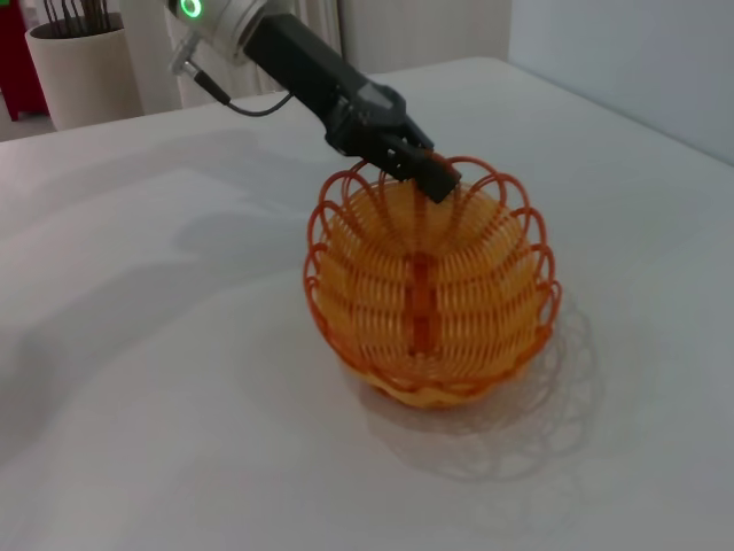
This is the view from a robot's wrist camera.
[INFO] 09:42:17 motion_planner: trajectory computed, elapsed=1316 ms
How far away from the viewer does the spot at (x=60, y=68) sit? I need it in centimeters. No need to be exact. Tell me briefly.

The depth is 147 cm.

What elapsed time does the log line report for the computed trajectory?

1316 ms

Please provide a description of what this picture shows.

A robotic arm with a black gripper reaches over the rim of an orange woven basket on a white surface, with a potted plant in the background.

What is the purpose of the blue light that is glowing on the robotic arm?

The glowing light on the arm is green rather than blue, and its purpose cannot be determined from the picture.

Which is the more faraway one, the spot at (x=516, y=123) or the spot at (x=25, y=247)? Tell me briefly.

The spot at (x=516, y=123) sits farther back.

